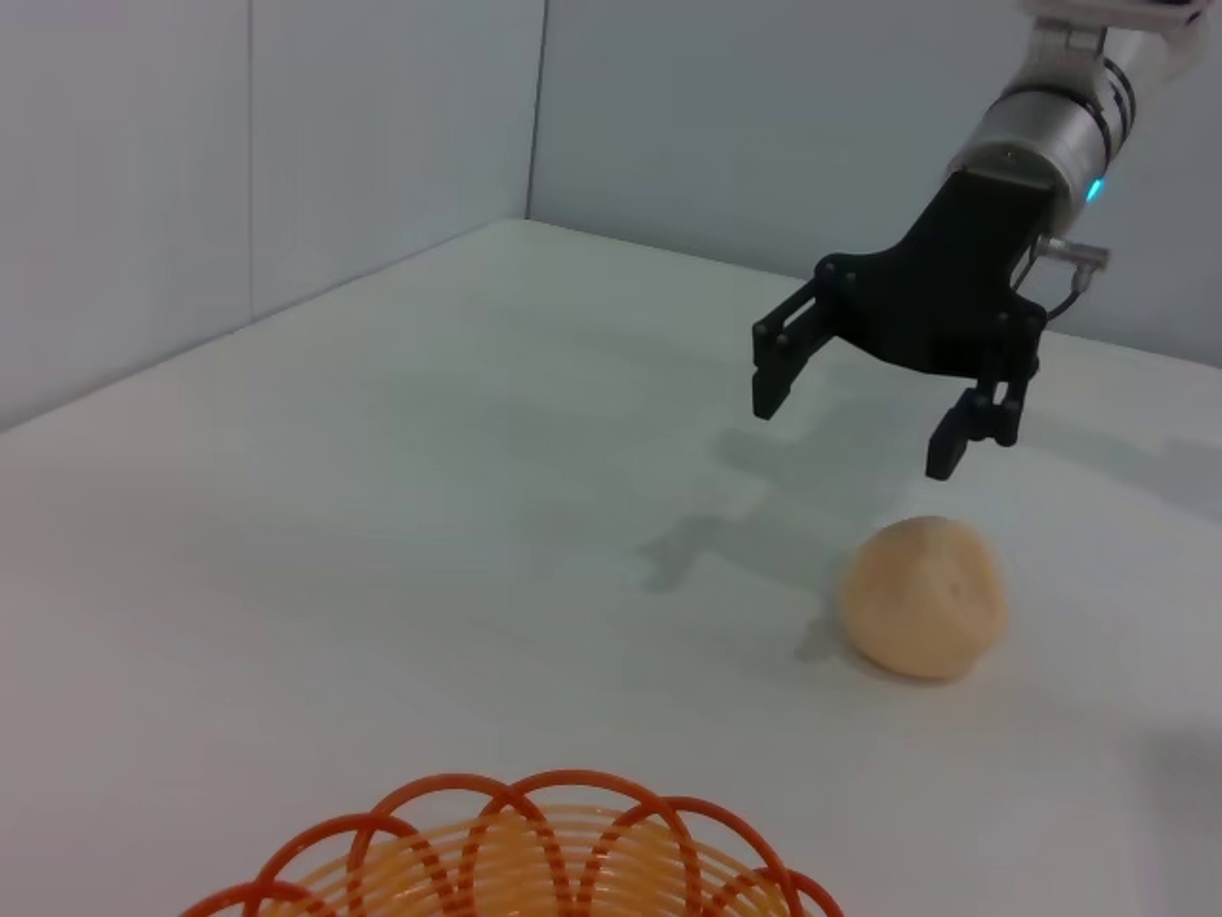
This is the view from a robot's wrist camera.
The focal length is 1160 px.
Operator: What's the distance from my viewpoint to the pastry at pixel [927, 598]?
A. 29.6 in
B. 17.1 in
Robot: B.
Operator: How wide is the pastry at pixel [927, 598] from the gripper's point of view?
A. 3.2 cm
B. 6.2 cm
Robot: B.
